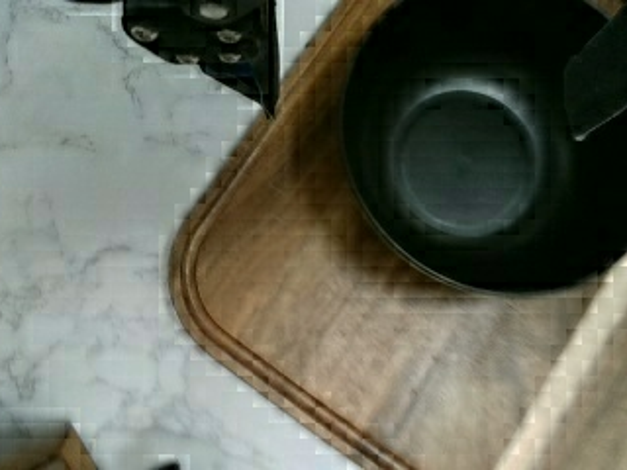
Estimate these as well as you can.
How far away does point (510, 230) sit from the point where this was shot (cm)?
35.8 centimeters
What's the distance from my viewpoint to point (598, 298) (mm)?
362 millimeters
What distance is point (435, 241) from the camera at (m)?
0.354 meters
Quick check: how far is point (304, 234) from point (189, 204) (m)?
0.074 meters
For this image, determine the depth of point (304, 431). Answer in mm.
352 millimeters
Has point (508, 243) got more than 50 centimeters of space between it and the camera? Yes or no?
no
